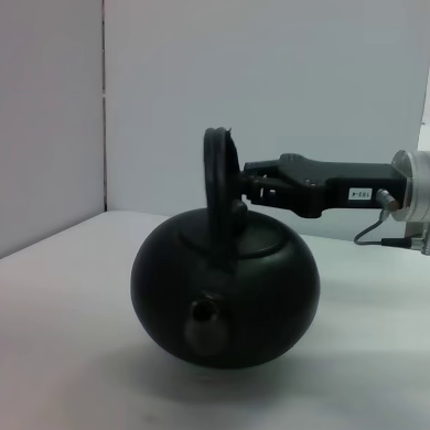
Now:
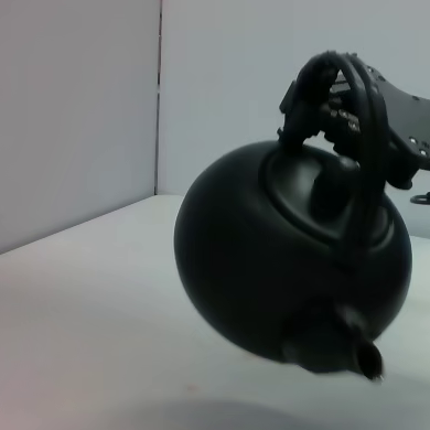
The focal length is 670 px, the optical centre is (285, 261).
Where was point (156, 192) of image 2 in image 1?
[106, 208]
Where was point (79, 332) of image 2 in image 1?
[31, 363]
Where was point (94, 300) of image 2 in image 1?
[44, 328]
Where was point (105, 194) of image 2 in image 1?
[52, 215]
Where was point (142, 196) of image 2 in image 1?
[91, 214]
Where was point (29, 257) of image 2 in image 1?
out of view
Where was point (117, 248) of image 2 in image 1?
[66, 271]
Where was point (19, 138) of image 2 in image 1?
out of view
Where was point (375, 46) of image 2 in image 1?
[317, 59]
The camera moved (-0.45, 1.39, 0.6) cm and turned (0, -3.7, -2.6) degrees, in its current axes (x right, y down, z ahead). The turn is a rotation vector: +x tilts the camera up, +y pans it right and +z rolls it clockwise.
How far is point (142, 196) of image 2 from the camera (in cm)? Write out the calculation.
Same point in image 1: (91, 214)
Lens distortion: small
Without the rotation = (91, 214) rotated by (0, 3.7, 2.6) degrees = (139, 207)
Parallax in y = 207 - 196 = 11 px
Pixels from centre = 207 - 261 = -54 px
Depth = (focal length * move down - pixels from centre * move ahead) / parallax = (670 * 1.39 - (-54) * 0.6) / 11 = (931.3 - (-32.4)) / 11 = 963.7 / 11 = 87.6 cm
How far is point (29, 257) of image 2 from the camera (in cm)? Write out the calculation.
Same point in image 1: out of view, so can't triangulate
Estimated depth ≈ 64.6 cm
